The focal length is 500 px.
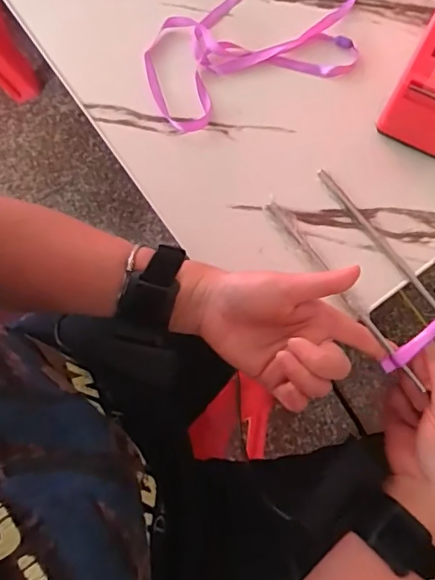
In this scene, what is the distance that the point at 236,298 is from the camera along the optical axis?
13.53 inches

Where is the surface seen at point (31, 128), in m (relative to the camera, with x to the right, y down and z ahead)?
(-0.485, -0.430, 1.345)

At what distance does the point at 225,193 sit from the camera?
41.5 centimetres

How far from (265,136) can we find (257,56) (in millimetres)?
79

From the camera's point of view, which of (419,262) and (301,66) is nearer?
(419,262)

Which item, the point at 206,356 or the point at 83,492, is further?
the point at 206,356

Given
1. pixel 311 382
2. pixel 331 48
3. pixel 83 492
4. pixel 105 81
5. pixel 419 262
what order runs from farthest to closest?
pixel 105 81 → pixel 331 48 → pixel 419 262 → pixel 311 382 → pixel 83 492

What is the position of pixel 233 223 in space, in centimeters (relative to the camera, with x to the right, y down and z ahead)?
(1.4, -5.6, 40.8)

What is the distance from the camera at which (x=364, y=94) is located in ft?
1.350

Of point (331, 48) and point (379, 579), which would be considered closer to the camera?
point (379, 579)

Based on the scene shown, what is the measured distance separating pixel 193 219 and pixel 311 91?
0.503ft

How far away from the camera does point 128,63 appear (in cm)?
61.0

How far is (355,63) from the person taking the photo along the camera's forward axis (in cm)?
41.6

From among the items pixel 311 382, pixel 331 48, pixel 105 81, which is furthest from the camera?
pixel 105 81

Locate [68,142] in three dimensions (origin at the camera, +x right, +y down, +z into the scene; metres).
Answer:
(-0.380, -0.386, 1.311)

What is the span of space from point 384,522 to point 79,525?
0.695 ft

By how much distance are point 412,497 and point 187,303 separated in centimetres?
20.9

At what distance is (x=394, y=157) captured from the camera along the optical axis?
397 mm

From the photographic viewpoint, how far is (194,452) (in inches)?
22.78

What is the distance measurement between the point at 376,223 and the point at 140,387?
327 mm

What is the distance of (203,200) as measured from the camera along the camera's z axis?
1.372 feet

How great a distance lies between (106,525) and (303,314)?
176mm

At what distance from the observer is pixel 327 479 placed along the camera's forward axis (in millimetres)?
380
